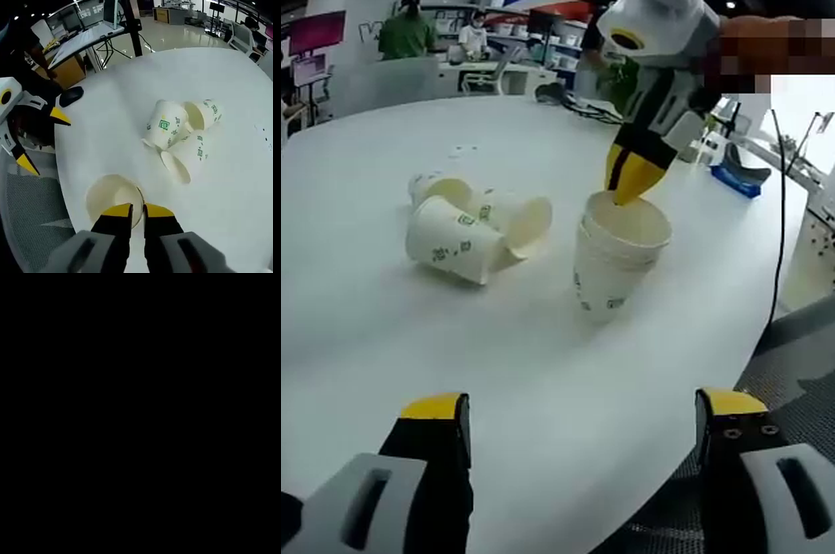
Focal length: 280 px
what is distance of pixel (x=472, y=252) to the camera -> 25.1 cm
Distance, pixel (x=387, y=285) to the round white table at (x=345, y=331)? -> 6.9 cm
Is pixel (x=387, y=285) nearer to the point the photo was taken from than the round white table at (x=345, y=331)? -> no
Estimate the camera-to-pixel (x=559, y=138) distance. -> 67.0 cm
